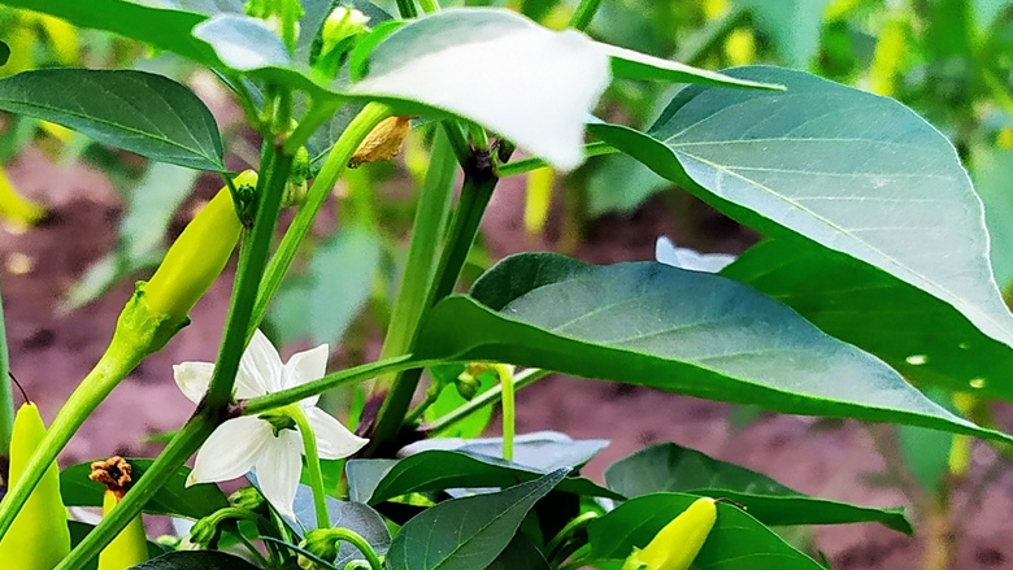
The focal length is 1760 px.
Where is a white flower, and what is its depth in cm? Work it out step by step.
Location: (266, 433)
Edge pixels: (240, 355), (292, 512)
Apparent size = √((292 - 240)² + (512 - 355)²) = 165 px
Actual size ≈ 2.3 cm
Distance from the camera = focal length × actual size / apparent size = 1760 × 2.3 / 165 = 24.5 cm
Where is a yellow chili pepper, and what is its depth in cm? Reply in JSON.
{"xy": [27, 527], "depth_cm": 24.3}
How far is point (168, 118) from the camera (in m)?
0.218
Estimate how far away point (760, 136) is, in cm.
22.4
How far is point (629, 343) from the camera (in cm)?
20.6
